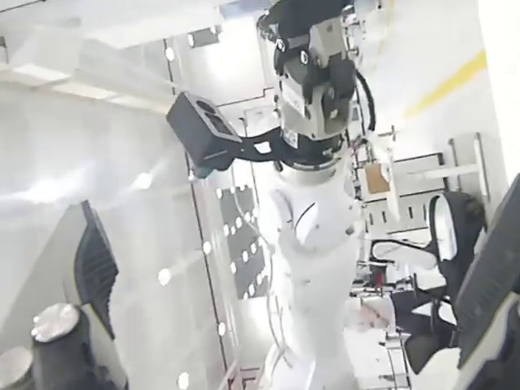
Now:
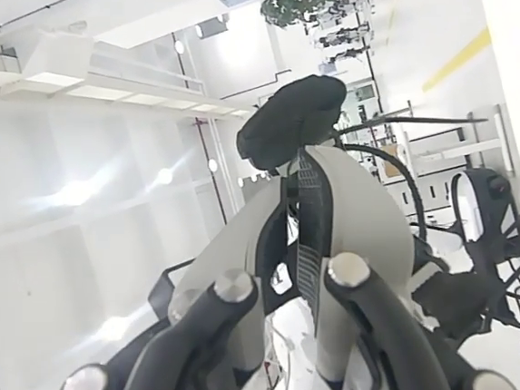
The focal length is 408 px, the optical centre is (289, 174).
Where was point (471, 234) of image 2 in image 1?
[445, 254]
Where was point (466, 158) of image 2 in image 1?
[444, 181]
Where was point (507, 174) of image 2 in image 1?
[482, 198]
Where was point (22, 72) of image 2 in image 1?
[9, 62]
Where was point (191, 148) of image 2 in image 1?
[171, 155]
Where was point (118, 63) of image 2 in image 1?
[107, 63]
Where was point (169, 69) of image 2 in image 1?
[158, 74]
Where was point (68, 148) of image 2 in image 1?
[46, 143]
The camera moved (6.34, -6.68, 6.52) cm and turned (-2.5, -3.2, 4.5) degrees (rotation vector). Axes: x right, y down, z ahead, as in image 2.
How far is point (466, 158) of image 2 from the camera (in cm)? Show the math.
Match in image 1: (444, 181)
Lens distortion: small
Corrected for the turn = (444, 181) rotated by (2.5, 3.2, -4.5) degrees = (470, 150)
Disparity in y = 150 - 158 = -8 px, too small to triangulate
Depth ≈ 363.9 cm
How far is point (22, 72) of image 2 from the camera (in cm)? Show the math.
Match in image 1: (9, 62)
Lens distortion: small
Corrected for the turn = (9, 62) rotated by (2.5, 3.2, -4.5) degrees = (30, 68)
Disparity in x = 30 - 22 = 8 px, too small to triangulate
Depth ≈ 655.2 cm
